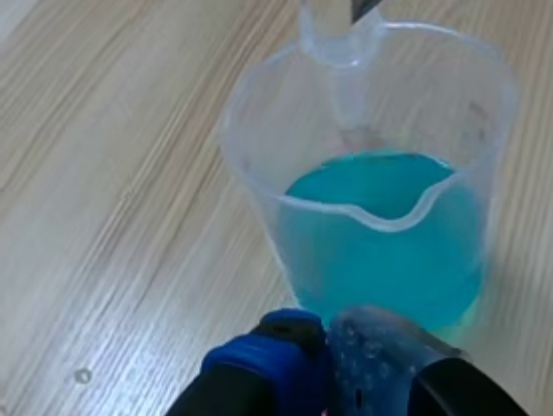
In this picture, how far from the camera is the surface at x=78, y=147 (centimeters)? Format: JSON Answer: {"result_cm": 39.6}
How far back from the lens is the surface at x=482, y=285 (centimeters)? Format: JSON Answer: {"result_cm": 31.0}
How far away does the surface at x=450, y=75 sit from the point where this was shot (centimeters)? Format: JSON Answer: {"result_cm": 28.2}
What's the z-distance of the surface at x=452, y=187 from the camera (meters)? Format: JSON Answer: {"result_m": 0.233}
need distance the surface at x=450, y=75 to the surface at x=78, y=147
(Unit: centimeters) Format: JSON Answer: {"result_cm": 19.6}
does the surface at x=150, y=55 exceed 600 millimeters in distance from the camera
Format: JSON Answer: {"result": false}
